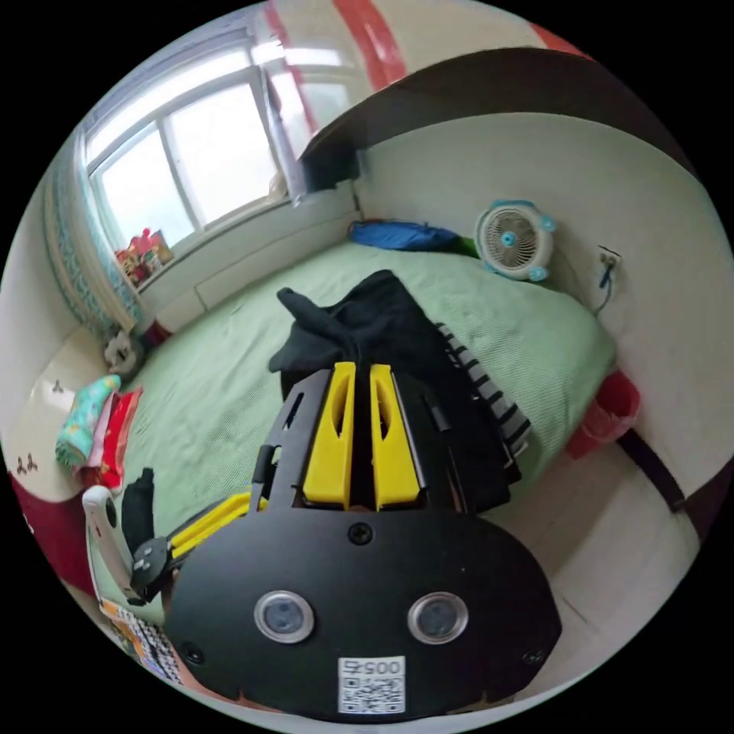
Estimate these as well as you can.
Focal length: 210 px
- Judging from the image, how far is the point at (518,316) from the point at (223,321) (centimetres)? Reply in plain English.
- A string stretched from the point at (518,316) to the point at (223,321) would measure 136.9 centimetres.
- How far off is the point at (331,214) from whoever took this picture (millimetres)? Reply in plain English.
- The estimated depth of the point at (331,214) from the camera is 1375 millimetres.
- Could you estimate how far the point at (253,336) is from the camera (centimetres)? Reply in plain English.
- Measured from the camera, the point at (253,336) is 80.2 centimetres away.
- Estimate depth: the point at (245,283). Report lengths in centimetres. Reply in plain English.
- Looking through the camera, the point at (245,283) is about 135.5 centimetres away.
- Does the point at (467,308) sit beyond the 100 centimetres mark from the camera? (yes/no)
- No
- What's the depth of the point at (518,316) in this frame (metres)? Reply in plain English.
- Seen from the camera, the point at (518,316) lies at a depth of 0.520 metres.
